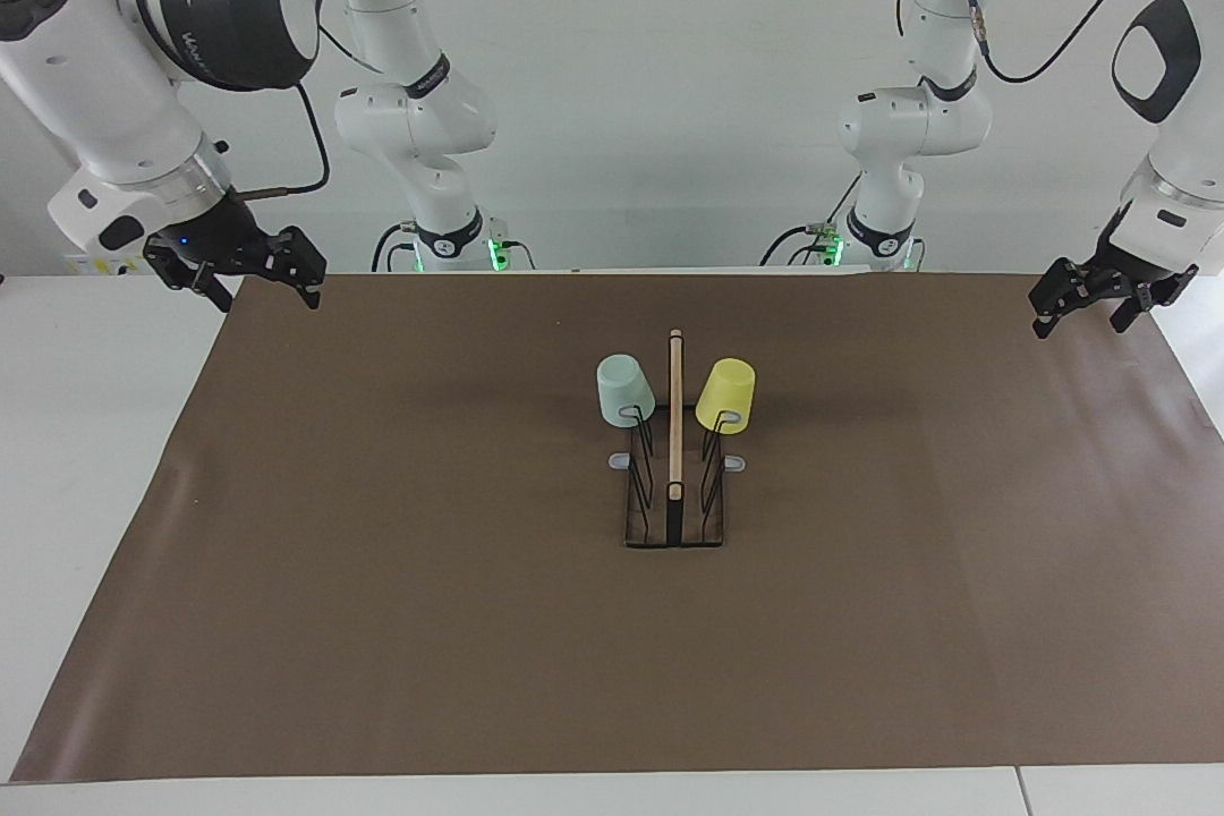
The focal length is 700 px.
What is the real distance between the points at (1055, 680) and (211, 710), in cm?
100.7
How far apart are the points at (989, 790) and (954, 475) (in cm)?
40.9
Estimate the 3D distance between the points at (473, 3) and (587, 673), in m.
1.344
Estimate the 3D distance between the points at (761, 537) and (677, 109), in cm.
115.0
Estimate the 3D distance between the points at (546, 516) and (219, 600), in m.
0.423
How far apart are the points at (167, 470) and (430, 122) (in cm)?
64.1
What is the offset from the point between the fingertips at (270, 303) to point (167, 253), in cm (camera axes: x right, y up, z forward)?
-4.8, 3.4, -8.6
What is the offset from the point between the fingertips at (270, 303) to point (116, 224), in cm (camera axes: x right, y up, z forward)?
-0.4, 3.0, -20.2
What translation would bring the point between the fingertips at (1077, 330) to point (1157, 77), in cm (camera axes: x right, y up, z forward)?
-5.4, 18.4, -20.4
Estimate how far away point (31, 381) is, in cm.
108.0
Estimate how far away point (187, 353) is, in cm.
112.1
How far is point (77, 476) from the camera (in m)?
0.987
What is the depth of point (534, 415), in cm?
106.7
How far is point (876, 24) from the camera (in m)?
1.502
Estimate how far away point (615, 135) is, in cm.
170.1
